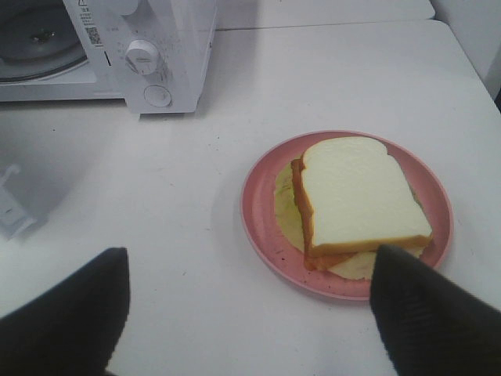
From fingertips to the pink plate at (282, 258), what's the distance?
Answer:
~278 mm.
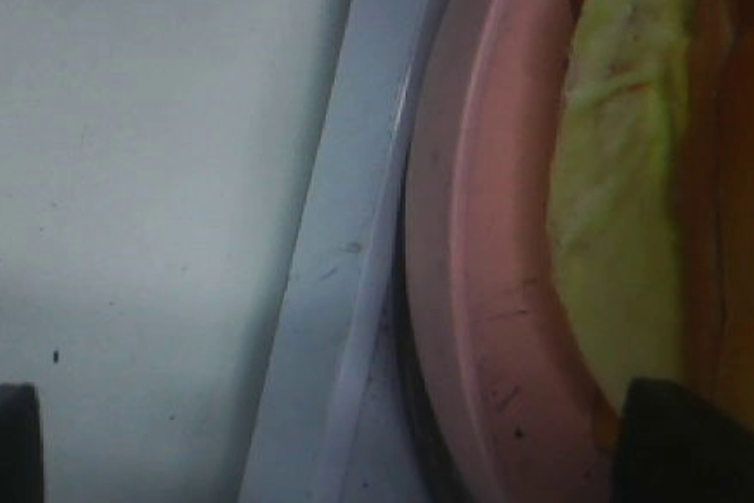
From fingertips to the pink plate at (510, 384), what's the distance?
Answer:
~83 mm.
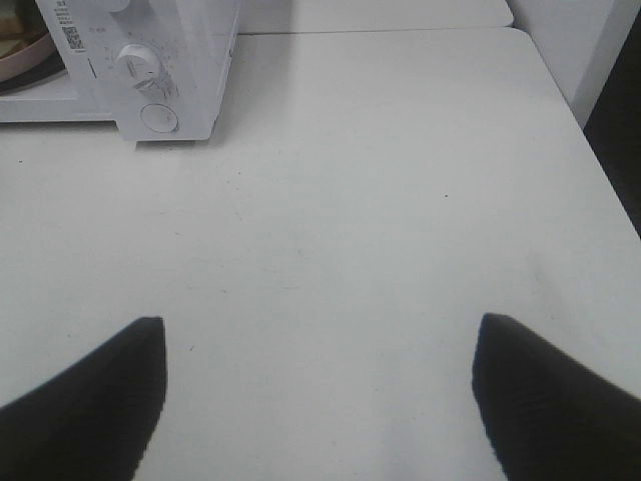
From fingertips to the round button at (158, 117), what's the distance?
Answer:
~436 mm.
